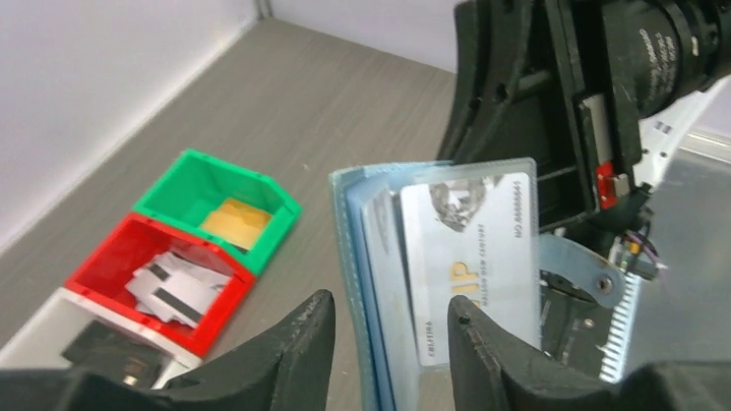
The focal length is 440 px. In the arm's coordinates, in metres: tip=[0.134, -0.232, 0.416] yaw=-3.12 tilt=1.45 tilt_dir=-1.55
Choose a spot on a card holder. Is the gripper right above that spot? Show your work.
Card holder: at (377, 341)
Where the gripper would land: (389, 306)
Error right in the image ≈ -0.003 m
Error up in the image ≈ -0.011 m
Image right, in the arm's axes = (cos(yaw), sin(yaw)) = (cos(-3.12), sin(-3.12)) = (-1.000, -0.022)
Image up, in the arm's axes = (-sin(yaw), cos(yaw)) = (0.022, -1.000)
Move = error right · image right + error up · image up = -0.003 · (-1.000, -0.022) + (-0.011) · (0.022, -1.000) = (0.003, 0.011) m
Target = tip + move = (0.134, -0.232) + (0.003, 0.011) = (0.137, -0.221) m
Distance to move = √(0.003² + 0.011²) = 0.011 m
Lined up (within 0.02 m)? 0.011 < 0.02, so yes
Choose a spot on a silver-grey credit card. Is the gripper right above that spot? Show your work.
Silver-grey credit card: at (470, 262)
Where the gripper would land: (389, 306)
Error right in the image ≈ 0.034 m
Error up in the image ≈ 0.026 m
Image right, in the arm's axes = (cos(yaw), sin(yaw)) = (cos(-3.12), sin(-3.12)) = (-1.000, -0.022)
Image up, in the arm's axes = (-sin(yaw), cos(yaw)) = (0.022, -1.000)
Move = error right · image right + error up · image up = 0.034 · (-1.000, -0.022) + 0.026 · (0.022, -1.000) = (-0.033, -0.027) m
Target = tip + move = (0.134, -0.232) + (-0.033, -0.027) = (0.101, -0.259) m
Distance to move = √((-0.033)² + (-0.027)²) = 0.043 m
Lined up (within 0.02 m)? 0.043 ≥ 0.02, so no
